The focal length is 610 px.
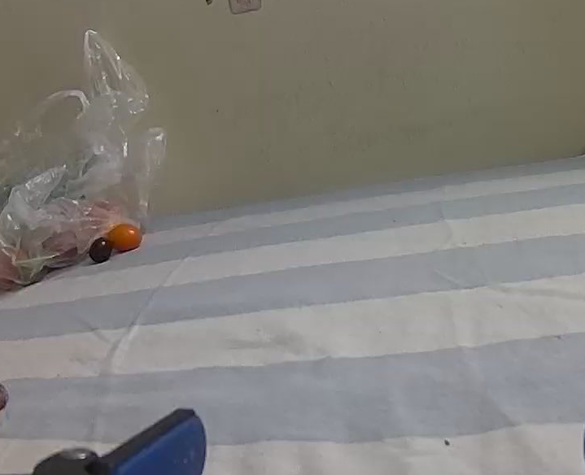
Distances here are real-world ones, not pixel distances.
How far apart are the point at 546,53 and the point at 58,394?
1.753 feet

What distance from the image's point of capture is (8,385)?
14.22 inches

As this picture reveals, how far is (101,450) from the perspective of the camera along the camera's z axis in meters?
0.269

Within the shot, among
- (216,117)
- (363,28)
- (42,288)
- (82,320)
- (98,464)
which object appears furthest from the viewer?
(216,117)

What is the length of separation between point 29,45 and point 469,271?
60.4cm

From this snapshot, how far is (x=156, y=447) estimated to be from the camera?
0.118 m

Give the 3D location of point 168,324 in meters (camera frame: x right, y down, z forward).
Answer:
(-0.082, 0.055, 0.390)

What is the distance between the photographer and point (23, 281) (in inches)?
22.33

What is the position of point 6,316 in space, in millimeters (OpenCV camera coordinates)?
(-257, 65, 495)

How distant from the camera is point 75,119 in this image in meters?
0.612

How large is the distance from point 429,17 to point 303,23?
13.0 centimetres

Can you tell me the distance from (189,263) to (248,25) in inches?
10.87

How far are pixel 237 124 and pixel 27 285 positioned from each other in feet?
0.922

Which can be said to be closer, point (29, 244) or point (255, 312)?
point (255, 312)

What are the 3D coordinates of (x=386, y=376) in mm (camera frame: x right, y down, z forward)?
(42, 64, 271)

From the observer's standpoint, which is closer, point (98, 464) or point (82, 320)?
point (98, 464)

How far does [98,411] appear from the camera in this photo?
0.305 meters

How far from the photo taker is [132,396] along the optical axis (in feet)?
1.026

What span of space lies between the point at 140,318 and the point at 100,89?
0.340m

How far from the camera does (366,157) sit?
2.104 feet

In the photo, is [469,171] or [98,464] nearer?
[98,464]

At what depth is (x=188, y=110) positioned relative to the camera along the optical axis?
26.21 inches

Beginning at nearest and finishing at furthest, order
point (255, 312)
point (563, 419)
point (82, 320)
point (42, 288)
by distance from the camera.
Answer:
point (563, 419), point (255, 312), point (82, 320), point (42, 288)
